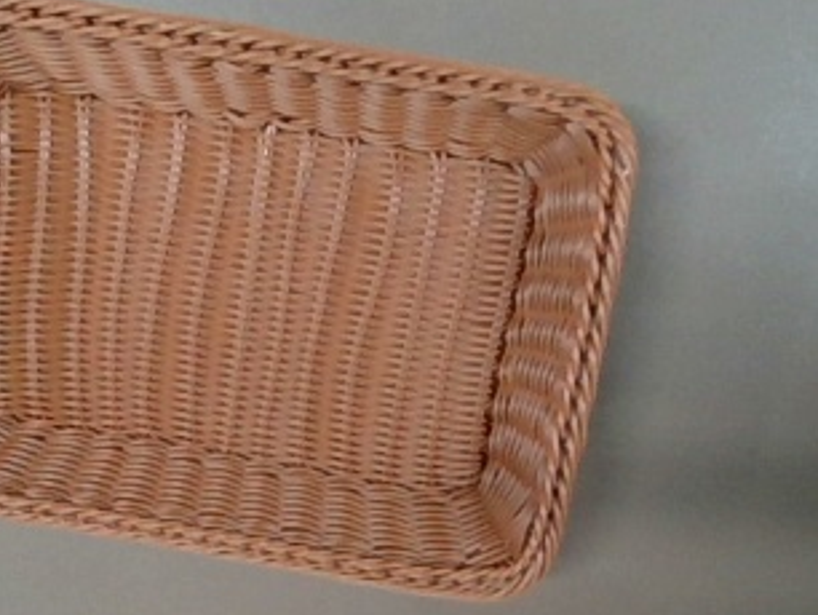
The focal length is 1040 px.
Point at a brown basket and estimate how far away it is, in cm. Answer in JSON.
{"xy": [220, 290], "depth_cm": 53.8}
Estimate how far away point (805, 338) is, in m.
0.526
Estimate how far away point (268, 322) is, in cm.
54.1
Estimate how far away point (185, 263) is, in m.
0.536
